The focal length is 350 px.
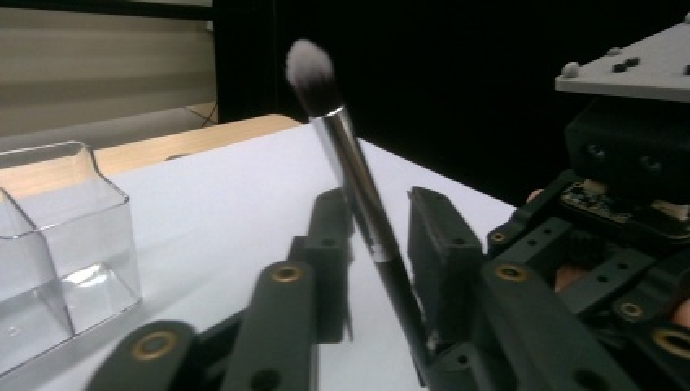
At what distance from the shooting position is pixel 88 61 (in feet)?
4.120

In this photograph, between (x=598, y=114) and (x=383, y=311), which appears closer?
(x=598, y=114)

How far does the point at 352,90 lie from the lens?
1195mm

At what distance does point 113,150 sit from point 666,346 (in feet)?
1.743

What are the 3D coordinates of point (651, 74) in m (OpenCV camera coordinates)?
(0.106, -0.042, 0.122)

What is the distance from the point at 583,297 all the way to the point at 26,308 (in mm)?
257

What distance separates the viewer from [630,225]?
13.6 centimetres

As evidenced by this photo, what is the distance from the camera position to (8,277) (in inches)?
6.69

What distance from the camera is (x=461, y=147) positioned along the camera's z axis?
1.009 metres

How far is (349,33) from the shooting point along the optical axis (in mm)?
1130

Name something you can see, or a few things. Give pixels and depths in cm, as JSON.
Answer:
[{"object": "brush", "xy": [353, 173], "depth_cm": 7.9}]

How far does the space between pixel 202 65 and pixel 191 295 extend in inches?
64.65

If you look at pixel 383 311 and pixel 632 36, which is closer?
pixel 383 311

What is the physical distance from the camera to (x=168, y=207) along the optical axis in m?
0.340

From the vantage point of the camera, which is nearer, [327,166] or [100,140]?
[327,166]

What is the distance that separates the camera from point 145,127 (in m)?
1.738

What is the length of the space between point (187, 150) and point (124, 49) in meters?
1.166

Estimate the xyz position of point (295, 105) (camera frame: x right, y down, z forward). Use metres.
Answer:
(-0.204, -0.366, 1.432)
